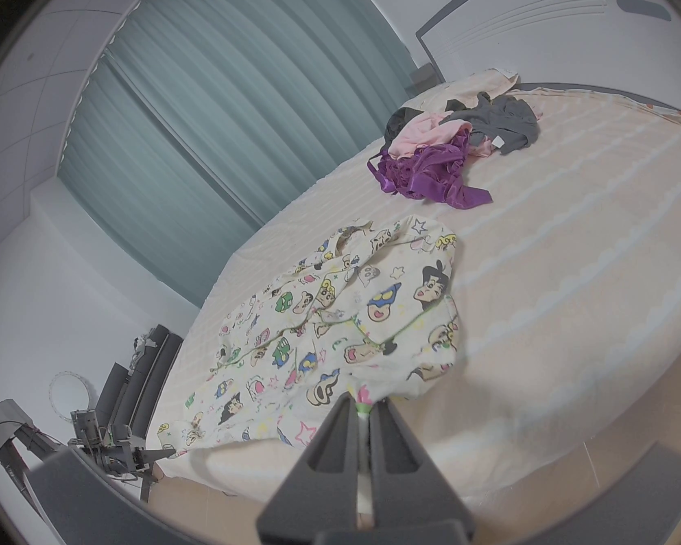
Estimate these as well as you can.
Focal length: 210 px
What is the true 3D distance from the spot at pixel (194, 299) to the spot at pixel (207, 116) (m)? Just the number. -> 2.022
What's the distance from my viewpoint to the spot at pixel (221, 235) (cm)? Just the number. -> 184.6
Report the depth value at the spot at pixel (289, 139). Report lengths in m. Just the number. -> 1.409
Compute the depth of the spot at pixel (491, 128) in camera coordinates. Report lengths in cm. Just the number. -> 31.3
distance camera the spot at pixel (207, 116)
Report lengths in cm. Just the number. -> 125.0
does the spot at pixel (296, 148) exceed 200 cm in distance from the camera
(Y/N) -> N.
